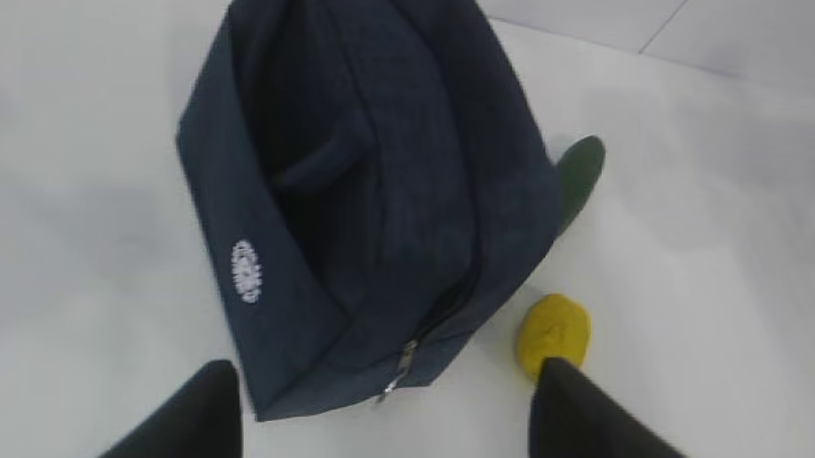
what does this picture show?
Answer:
it shows a gripper's view of a dark navy fabric item on a white surface, with a yellow object and a green object next to it.
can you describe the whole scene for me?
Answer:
a dark navy fabric item, maybe a bag or a folded piece of clothing, lies on a white surface, with a round pale logo and a zipper visible on it. a yellow, lemon-like object sits to its lower right, and a dark green rounded object pokes out from behind its right side. two dark, blurry gripper fingers show at the bottom edge.
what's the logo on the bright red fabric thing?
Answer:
the fabric is actually dark navy, and the logo on it is a round, pale design.
left shift needed to align gripper with the lemon @ <554, 329>?
Answer:
No.
